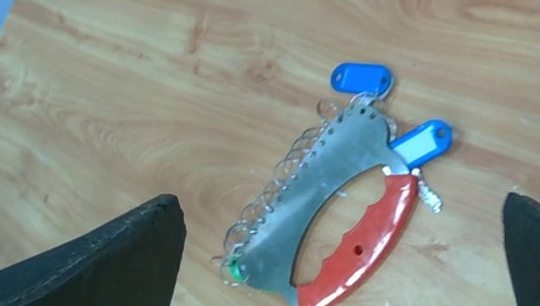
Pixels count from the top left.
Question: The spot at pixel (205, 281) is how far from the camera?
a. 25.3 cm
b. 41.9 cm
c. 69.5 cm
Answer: b

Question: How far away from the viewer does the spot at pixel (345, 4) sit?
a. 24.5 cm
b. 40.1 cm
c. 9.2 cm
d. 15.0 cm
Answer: b

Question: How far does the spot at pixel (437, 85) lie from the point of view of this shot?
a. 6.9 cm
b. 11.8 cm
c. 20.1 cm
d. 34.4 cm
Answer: d

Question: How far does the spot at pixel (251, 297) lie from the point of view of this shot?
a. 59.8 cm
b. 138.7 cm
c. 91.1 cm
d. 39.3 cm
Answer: d

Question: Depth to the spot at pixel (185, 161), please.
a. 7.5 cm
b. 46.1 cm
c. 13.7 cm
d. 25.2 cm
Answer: b

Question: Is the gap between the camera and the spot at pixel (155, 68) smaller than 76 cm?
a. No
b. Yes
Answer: b

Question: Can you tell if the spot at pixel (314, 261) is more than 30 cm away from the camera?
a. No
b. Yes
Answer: b

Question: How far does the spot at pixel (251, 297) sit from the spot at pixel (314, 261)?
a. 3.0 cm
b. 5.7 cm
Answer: b

